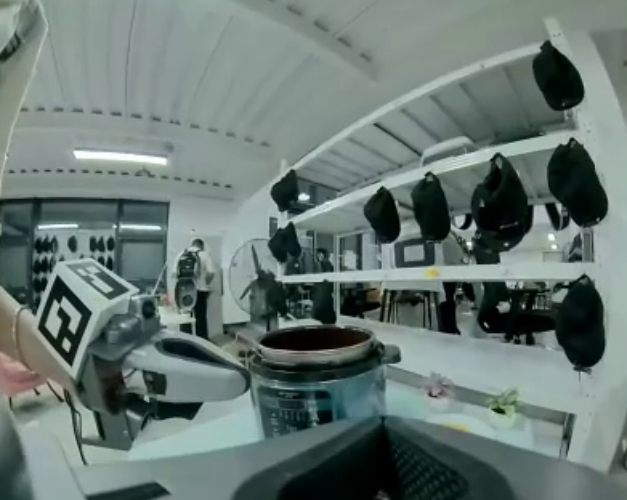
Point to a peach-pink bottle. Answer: I can't see the peach-pink bottle here.
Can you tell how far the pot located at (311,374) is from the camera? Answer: It's about 12.1 inches away.
